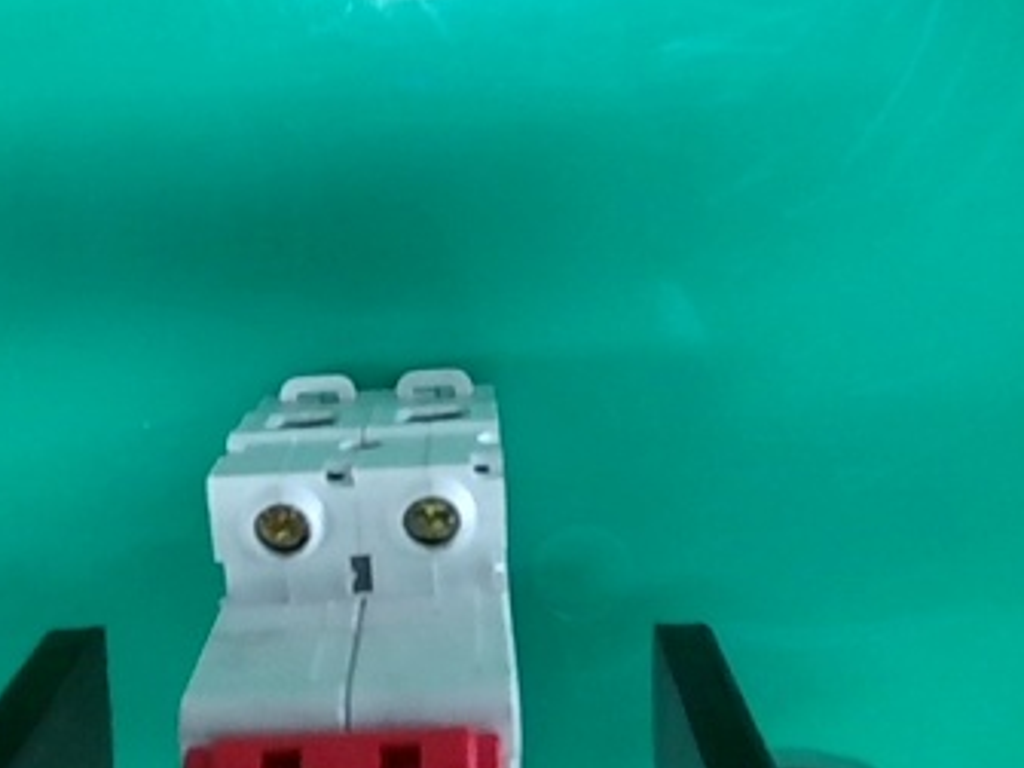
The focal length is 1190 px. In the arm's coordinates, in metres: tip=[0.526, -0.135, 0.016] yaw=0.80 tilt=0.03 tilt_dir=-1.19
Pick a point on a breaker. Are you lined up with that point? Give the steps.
Breaker: pixel (353, 674)
Going straight down, the gripper lands at: (378, 668)
Gap right in the image ≈ 0.000 m
Gap up in the image ≈ 0.018 m
Image right, in the arm's axes = (cos(yaw), sin(yaw)) = (cos(0.80), sin(0.80)) = (0.697, 0.717)
Image up, in the arm's axes = (-sin(yaw), cos(yaw)) = (-0.717, 0.697)
Move = gap right × image right + gap up × image up = 0.000 × (0.697, 0.717) + 0.018 × (-0.717, 0.697) = (-0.013, 0.013) m
Goal = tip + move = (0.526, -0.135) + (-0.013, 0.013) = (0.513, -0.122) m
Distance to move = √((-0.013)² + 0.013²) = 0.018 m
Lined up (within 0.02 m)? 0.018 < 0.02, so yes
